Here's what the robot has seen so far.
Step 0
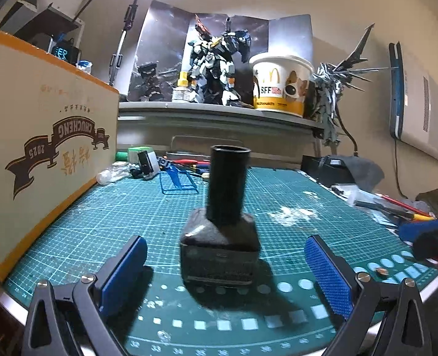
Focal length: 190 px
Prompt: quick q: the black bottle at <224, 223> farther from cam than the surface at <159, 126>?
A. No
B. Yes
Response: A

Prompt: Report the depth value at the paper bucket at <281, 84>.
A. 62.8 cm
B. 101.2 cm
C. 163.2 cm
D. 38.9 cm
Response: D

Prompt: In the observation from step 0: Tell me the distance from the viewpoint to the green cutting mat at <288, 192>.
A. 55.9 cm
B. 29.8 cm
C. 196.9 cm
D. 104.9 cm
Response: B

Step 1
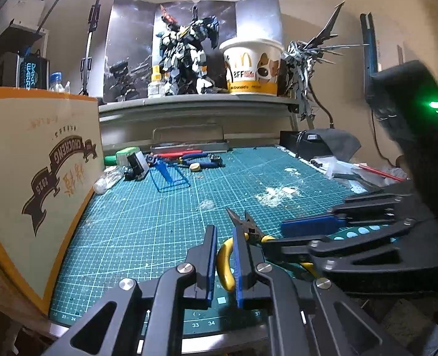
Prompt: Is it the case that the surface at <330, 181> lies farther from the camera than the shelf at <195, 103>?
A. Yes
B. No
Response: B

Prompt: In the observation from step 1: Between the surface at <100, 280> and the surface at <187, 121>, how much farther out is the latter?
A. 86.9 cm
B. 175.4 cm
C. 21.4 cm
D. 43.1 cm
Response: D

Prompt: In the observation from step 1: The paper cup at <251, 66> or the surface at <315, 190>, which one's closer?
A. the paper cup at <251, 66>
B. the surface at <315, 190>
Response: B

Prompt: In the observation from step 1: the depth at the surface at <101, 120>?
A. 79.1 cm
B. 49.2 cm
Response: B

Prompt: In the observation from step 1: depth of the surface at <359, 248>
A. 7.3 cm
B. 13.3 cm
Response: A

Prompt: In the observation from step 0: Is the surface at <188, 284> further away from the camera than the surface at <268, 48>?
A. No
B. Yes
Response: A

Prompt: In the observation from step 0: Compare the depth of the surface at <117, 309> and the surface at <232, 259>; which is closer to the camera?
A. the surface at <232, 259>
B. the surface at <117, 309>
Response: B

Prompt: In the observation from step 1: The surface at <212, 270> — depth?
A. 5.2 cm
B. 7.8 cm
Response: B

